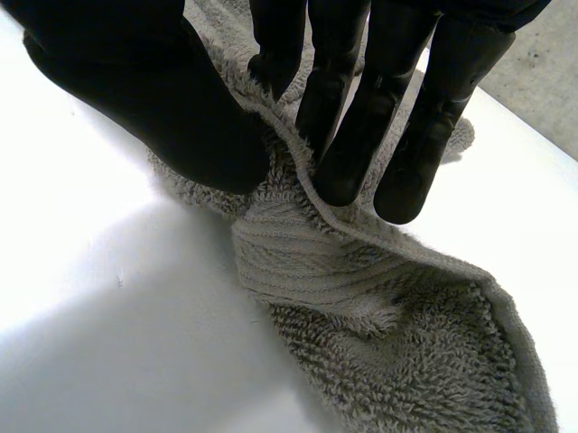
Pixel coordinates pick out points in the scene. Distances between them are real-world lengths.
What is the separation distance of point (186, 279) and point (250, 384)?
7.5 cm

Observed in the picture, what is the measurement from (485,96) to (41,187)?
60.3cm

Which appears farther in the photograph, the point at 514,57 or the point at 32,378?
the point at 514,57

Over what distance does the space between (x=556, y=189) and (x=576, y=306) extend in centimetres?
17.7

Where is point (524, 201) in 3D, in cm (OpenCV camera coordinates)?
(27.5, -1.4, 40.7)

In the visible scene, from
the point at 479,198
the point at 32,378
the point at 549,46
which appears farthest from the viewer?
the point at 549,46

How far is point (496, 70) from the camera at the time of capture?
0.568 metres

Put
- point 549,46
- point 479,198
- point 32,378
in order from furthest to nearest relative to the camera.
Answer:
point 549,46 > point 479,198 > point 32,378

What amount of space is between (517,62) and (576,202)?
24.3 cm

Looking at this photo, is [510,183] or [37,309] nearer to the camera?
[37,309]

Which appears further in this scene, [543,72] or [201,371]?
[543,72]

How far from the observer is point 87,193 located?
238 millimetres

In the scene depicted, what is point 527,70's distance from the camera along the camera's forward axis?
0.542 metres

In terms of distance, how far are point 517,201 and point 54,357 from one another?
453 millimetres

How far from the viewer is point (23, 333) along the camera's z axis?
18.8cm

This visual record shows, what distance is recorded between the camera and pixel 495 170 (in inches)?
16.72

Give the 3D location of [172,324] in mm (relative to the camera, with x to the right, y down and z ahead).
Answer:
(-67, 66, 210)

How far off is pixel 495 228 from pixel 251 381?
29.5cm

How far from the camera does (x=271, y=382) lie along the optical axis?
209 millimetres

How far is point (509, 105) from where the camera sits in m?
0.572

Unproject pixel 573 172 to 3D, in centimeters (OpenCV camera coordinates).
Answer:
(40.5, -5.8, 49.7)

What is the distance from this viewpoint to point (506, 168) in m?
0.437

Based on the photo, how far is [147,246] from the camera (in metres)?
0.230
